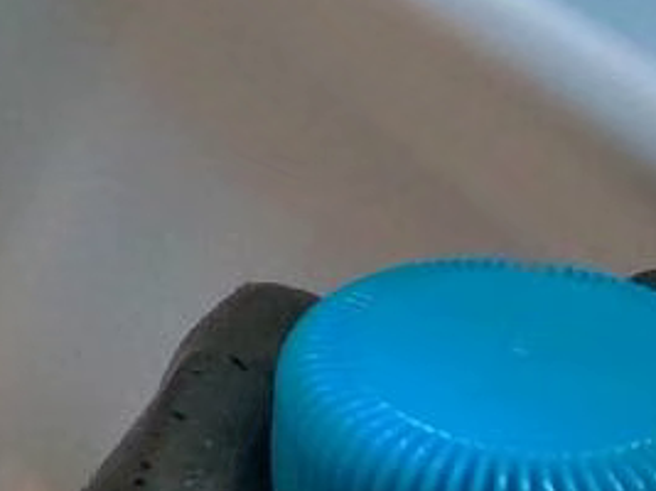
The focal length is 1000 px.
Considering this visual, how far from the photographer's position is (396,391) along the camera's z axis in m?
0.061

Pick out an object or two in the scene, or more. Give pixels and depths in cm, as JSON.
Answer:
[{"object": "blue cap", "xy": [527, 482], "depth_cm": 5.5}]

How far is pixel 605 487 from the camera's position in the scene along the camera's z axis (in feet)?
0.179

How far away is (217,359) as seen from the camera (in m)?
0.074

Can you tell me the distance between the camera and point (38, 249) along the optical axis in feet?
0.756

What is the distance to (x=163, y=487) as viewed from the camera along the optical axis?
0.064 metres

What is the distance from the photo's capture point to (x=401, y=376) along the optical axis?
62 millimetres

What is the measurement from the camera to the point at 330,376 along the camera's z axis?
0.062m

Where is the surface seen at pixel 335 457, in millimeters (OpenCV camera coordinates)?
(0, 13, 58)

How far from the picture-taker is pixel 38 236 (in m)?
0.231
